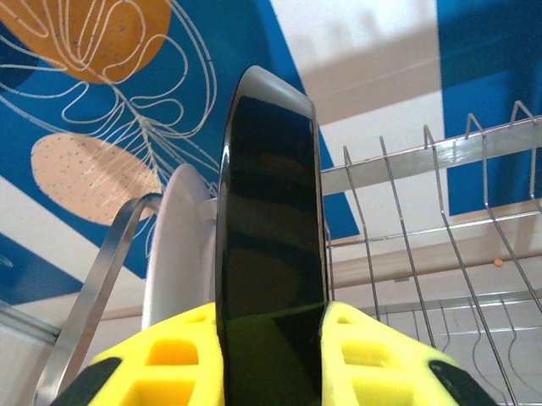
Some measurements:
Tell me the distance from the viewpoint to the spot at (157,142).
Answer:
0.39 meters
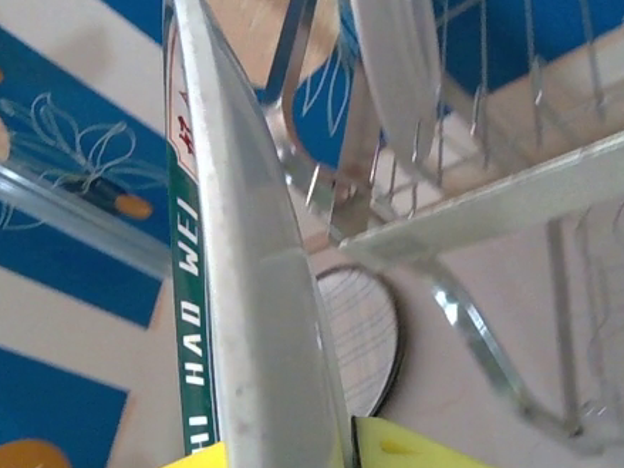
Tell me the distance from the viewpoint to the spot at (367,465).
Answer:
0.07 meters
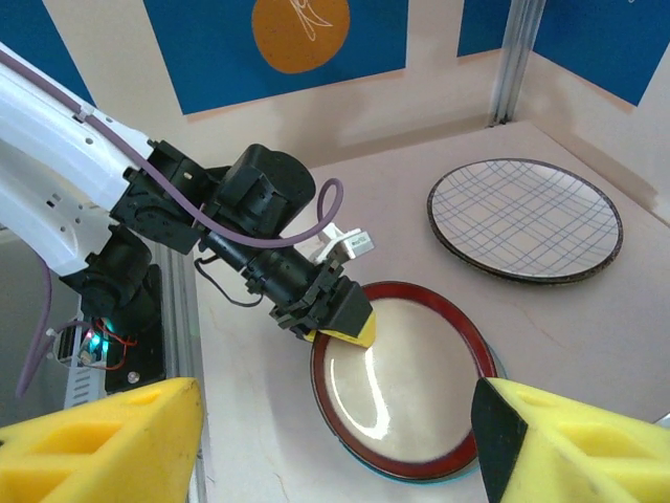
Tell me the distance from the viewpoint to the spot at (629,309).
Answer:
0.52 meters
